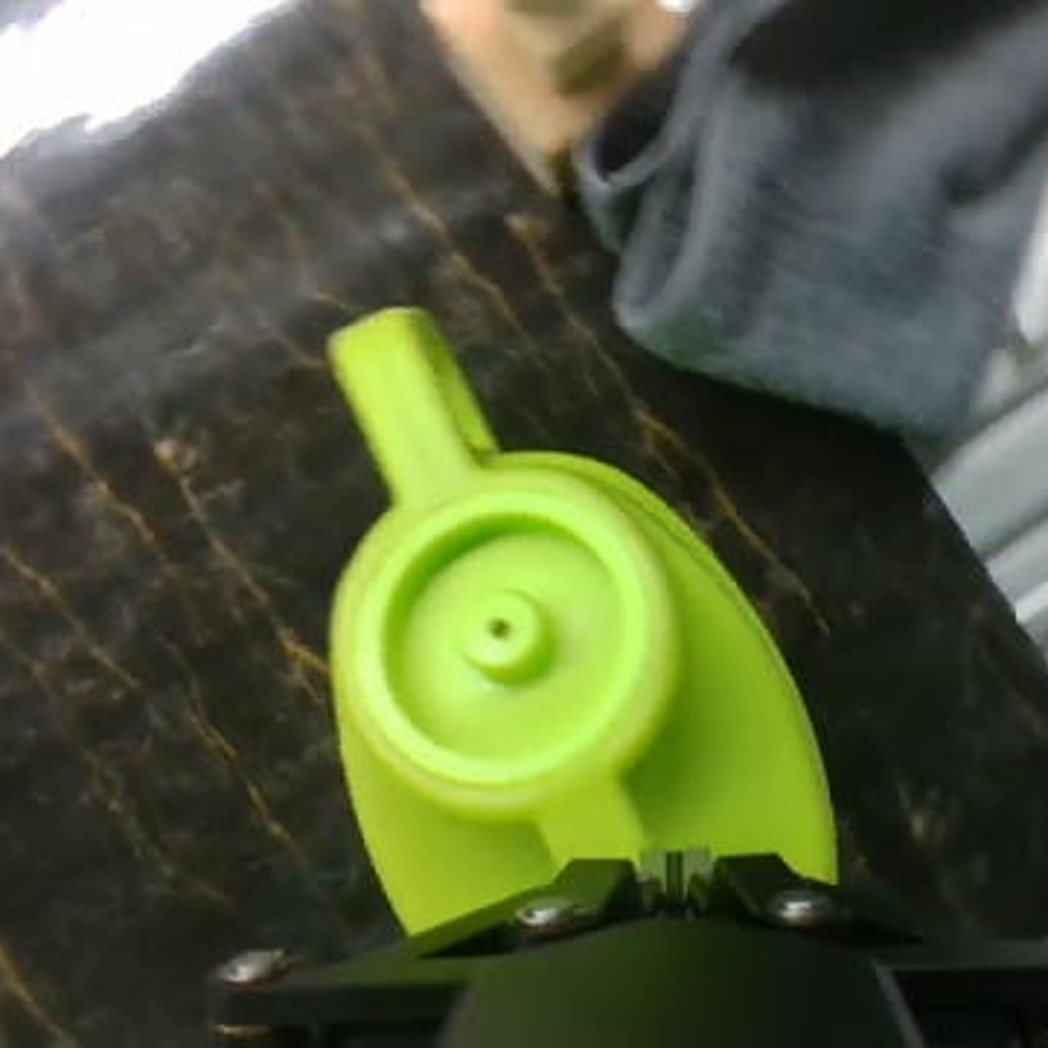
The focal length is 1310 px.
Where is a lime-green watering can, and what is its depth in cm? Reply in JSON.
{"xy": [577, 726], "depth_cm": 29.8}
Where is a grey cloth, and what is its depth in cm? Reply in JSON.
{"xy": [816, 173], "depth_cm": 42.3}
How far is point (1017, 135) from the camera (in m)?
0.44
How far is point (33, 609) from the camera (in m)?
0.45
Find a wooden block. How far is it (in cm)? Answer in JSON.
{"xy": [545, 114], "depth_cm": 40.6}
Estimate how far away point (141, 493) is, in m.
0.46
